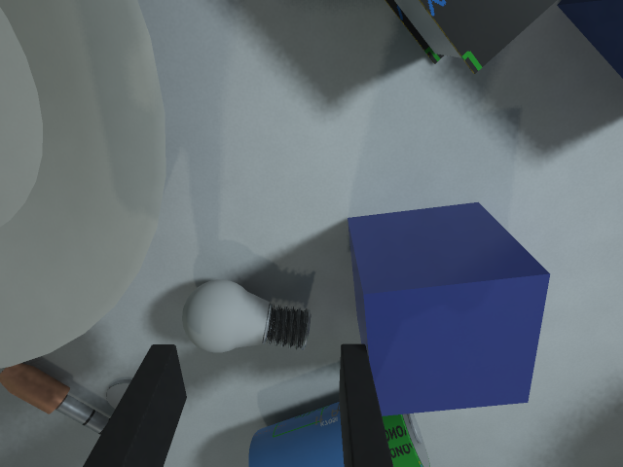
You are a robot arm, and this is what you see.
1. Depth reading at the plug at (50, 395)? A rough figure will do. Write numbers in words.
fifteen centimetres
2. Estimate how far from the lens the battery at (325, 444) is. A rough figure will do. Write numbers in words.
fourteen centimetres
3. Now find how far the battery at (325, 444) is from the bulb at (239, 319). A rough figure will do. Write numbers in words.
six centimetres
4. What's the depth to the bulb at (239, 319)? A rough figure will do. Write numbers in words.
twelve centimetres
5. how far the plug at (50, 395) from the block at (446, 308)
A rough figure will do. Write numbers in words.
fifteen centimetres
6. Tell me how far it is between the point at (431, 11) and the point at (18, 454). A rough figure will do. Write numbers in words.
twenty-three centimetres
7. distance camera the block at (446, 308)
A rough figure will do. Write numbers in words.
nine centimetres
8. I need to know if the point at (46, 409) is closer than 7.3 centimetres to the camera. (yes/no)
no
